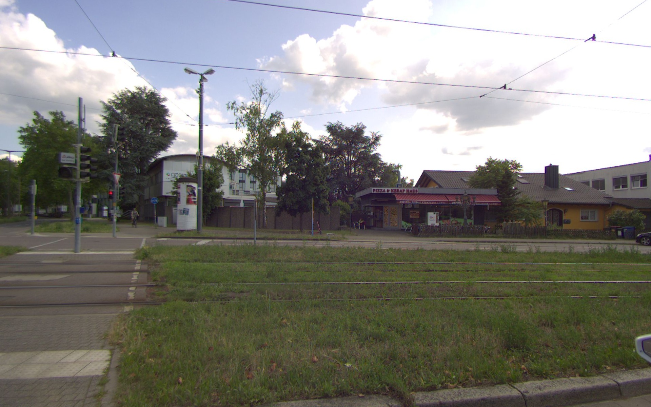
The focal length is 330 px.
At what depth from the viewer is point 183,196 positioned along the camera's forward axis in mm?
25659

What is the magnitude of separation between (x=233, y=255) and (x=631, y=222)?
114 feet

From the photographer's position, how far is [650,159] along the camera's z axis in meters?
40.1

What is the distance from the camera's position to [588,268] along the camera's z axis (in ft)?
31.0

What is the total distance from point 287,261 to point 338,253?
2.12 metres

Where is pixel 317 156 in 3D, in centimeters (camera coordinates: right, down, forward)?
(-96, -420, 2927)

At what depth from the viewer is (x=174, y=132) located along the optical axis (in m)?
47.9

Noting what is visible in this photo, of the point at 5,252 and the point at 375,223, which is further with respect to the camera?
the point at 375,223

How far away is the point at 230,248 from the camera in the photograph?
11167mm

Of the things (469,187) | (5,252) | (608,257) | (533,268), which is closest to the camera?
(533,268)

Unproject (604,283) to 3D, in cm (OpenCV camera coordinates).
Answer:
(614, 165, 741)

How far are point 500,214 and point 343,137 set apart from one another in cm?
3543

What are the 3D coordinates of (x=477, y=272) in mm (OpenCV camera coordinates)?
(3842, 1634, 8593)

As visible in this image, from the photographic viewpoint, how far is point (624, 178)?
43.4 metres

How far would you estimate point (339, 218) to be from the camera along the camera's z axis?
111ft

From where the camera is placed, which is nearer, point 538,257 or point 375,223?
point 538,257

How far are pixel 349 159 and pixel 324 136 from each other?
6577 millimetres

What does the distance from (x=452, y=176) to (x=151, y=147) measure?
126 feet

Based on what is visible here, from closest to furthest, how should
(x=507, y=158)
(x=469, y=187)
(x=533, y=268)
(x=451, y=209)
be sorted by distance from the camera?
(x=533, y=268) → (x=469, y=187) → (x=507, y=158) → (x=451, y=209)

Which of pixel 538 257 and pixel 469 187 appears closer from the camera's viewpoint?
pixel 538 257

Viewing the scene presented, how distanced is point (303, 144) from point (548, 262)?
2179 centimetres

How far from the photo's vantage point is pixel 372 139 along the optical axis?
60609 millimetres

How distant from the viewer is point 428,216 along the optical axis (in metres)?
27.1
